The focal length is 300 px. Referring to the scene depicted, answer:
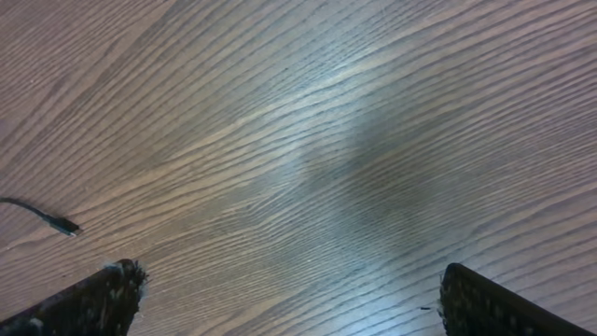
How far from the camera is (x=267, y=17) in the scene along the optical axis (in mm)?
250

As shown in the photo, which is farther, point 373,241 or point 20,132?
point 20,132

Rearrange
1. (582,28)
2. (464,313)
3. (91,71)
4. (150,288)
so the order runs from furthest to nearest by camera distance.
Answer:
(150,288) → (91,71) → (582,28) → (464,313)

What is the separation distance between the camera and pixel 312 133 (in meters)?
0.258

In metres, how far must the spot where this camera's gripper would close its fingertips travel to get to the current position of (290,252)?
0.188

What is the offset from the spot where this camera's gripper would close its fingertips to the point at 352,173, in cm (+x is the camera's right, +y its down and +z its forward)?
(4.8, -2.9, 16.1)

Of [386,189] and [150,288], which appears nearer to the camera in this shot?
[386,189]

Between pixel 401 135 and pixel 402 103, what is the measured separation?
0.026 meters

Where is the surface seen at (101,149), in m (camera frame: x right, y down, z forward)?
(-0.194, -0.016, 0.300)

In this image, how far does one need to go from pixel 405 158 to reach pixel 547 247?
0.426 feet

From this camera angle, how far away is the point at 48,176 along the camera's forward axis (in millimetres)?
317

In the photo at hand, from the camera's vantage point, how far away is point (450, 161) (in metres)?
0.240

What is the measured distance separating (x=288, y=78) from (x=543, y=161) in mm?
208

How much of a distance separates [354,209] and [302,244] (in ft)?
0.185

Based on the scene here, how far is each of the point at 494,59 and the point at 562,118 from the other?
0.215ft

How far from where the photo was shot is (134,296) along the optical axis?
0.089m

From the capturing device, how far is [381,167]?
0.251 metres

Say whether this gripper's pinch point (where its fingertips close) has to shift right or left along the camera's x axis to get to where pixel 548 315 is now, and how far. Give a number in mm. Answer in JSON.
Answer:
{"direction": "right", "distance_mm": 53}

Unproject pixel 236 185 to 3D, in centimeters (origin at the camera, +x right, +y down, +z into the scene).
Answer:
(-5.4, 1.7, 27.7)

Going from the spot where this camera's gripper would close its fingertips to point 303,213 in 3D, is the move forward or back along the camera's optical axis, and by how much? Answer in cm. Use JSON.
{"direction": "forward", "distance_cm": 17.5}

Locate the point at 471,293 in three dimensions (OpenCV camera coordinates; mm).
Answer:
(46, 34, 79)

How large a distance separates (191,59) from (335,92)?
0.430ft

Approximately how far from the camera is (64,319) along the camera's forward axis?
0.063m

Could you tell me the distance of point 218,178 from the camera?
280 mm

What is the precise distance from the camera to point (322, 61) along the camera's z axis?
0.811ft

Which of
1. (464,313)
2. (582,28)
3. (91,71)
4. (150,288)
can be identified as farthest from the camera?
(150,288)

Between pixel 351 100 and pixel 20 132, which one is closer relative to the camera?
pixel 351 100
